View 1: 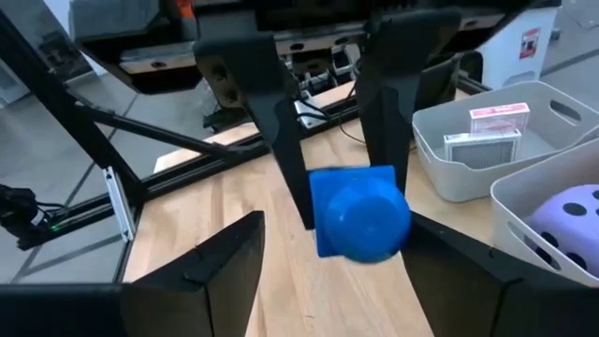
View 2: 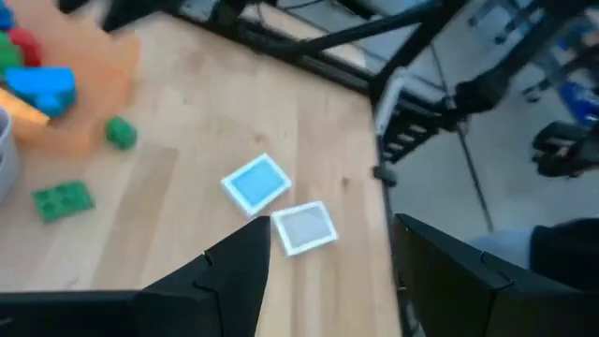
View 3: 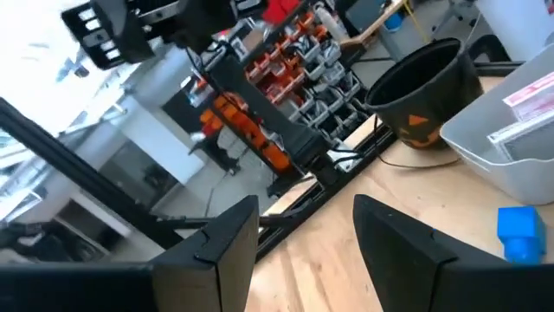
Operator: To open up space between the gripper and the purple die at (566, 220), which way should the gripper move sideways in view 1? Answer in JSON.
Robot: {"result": "left"}
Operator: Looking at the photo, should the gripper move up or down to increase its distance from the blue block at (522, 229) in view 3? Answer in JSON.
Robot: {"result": "up"}
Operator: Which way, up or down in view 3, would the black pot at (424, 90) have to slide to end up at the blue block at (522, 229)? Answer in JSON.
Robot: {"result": "down"}
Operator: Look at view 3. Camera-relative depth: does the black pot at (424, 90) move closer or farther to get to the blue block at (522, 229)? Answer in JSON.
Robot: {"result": "closer"}
